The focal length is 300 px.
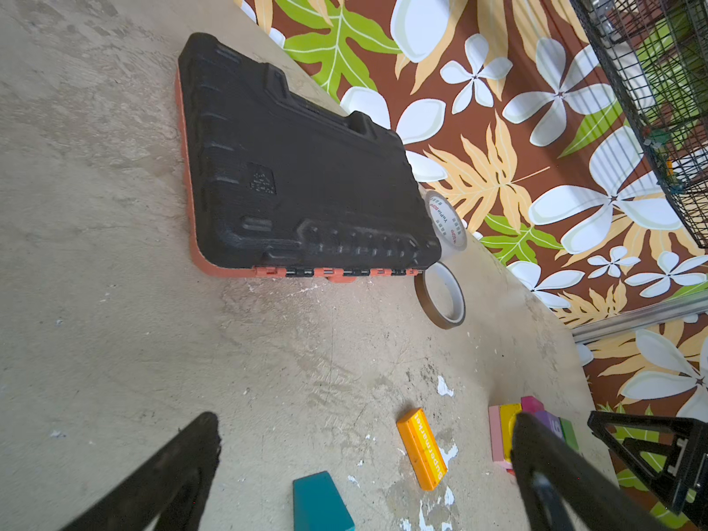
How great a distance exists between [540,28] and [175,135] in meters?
0.460

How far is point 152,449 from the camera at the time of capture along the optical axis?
17.2 centimetres

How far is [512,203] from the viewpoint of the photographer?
1.887ft

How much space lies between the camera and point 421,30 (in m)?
0.410

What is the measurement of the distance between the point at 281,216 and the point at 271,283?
65 mm

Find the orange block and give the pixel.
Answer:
(421, 448)

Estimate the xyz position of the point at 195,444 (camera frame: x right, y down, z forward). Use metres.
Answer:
(-0.043, 0.046, 0.084)

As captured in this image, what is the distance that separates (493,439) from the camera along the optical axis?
0.365 meters

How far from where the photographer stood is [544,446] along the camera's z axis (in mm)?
78

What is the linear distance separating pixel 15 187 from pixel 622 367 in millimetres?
1051

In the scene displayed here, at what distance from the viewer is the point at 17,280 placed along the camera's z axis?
166 millimetres

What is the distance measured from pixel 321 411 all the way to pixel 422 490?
124mm

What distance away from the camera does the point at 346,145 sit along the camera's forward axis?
0.315 meters

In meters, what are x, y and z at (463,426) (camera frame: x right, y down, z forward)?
(0.128, 0.175, 0.346)

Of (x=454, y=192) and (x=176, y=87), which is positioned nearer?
(x=176, y=87)

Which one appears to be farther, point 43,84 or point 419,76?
point 419,76

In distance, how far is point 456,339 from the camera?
1.334 ft

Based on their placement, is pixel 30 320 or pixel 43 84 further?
pixel 43 84
